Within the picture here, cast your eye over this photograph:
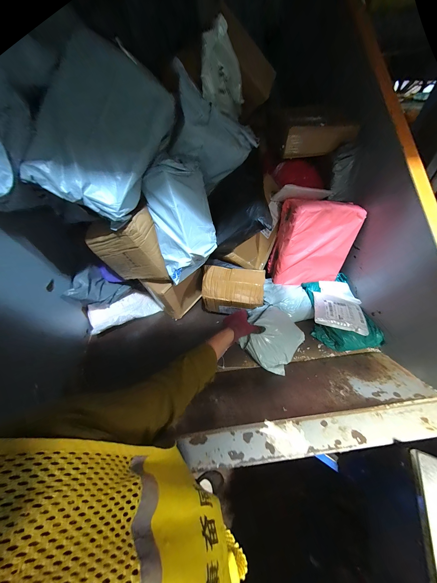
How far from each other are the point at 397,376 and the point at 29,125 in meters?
1.073

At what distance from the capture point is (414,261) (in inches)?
20.46

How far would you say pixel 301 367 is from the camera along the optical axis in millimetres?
608

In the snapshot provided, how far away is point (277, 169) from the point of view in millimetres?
685

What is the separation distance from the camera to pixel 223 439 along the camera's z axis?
1.458 ft

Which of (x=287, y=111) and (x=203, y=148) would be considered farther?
(x=287, y=111)

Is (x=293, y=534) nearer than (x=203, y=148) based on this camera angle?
No

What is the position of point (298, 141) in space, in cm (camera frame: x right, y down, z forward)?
(23.6, -44.3, 59.0)

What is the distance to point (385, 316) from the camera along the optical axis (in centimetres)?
62.2

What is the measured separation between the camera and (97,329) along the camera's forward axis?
704 millimetres

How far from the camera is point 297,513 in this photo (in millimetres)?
856

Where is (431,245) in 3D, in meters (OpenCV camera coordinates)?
(0.514, -0.110, 0.482)

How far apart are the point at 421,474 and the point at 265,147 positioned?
0.921m

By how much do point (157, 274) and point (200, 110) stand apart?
1.378 feet

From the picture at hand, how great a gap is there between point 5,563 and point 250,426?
417mm

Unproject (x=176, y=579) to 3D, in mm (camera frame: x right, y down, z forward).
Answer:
(-38, 257, 179)

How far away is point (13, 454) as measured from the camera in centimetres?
15.4

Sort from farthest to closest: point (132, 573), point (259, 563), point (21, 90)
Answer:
point (259, 563) > point (21, 90) > point (132, 573)

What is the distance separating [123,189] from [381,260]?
0.734 m

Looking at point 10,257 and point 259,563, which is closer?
point 10,257

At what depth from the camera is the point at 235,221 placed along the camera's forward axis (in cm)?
59.2

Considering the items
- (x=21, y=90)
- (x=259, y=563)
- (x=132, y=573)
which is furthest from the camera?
(x=259, y=563)

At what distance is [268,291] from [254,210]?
0.326 metres
